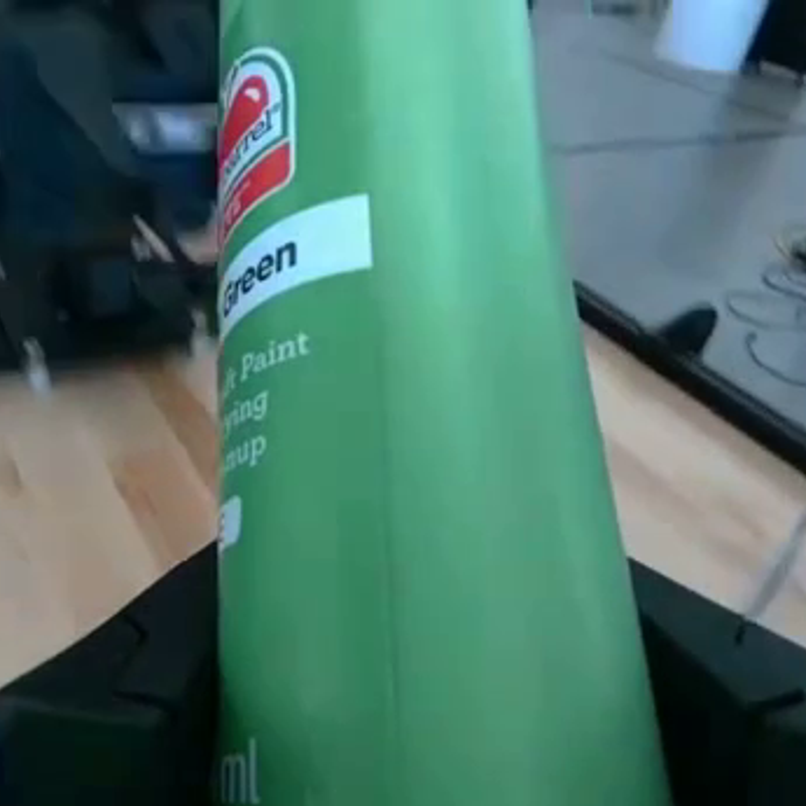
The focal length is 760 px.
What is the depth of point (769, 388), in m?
2.26
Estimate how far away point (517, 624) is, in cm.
6.8
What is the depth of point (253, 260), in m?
0.09
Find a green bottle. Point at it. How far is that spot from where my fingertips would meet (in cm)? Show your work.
Where the fingertips would meet: pixel (410, 553), depth ≈ 10.9 cm
Green bottle: pixel (438, 702), depth ≈ 6.4 cm
Ahead = object depth − fingertip depth = 6.4 − 10.9 = -4.5 cm
Right of the fingertips ≈ -0.2 cm
Down from the fingertips ≈ 0.5 cm
Straight-line distance = √(ahead² + right² + down²) = √((-4.5)² + (-0.2)² + 0.5²) = 4.5 cm
